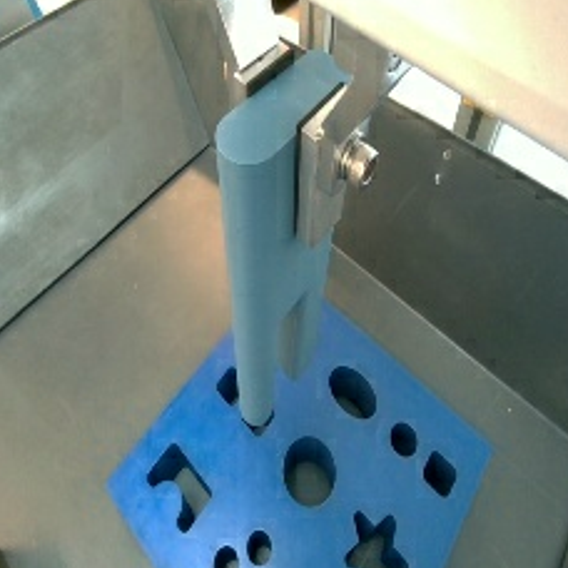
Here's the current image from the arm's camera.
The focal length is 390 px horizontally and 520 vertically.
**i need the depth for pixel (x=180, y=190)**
~54.0 cm.

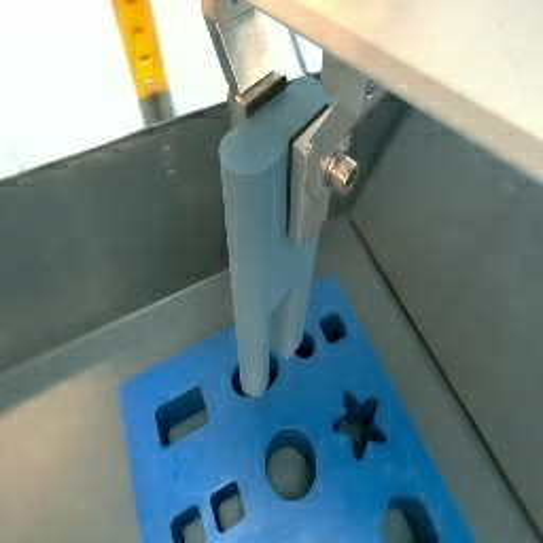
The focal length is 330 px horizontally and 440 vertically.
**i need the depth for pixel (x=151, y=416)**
~28.9 cm.

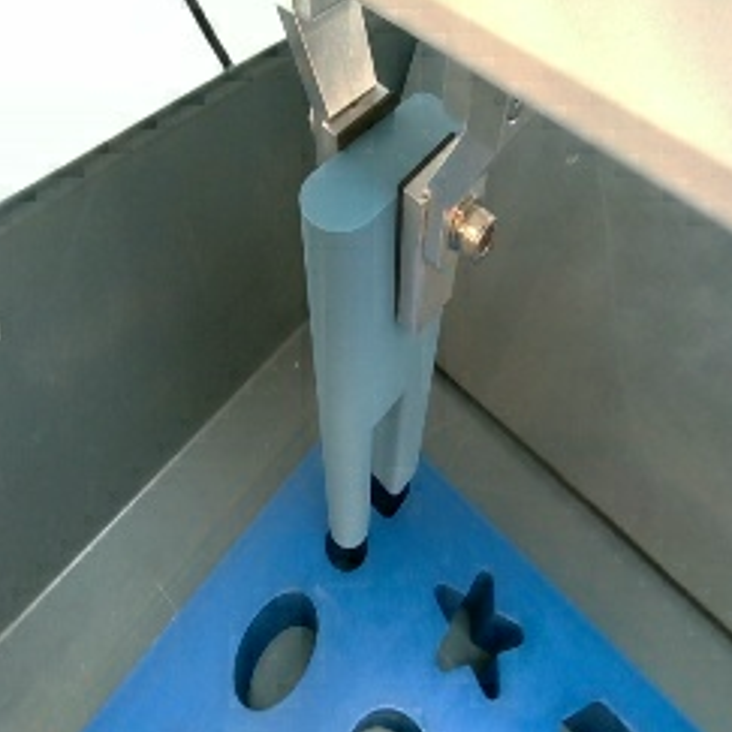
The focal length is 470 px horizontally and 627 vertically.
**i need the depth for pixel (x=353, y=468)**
~17.9 cm.

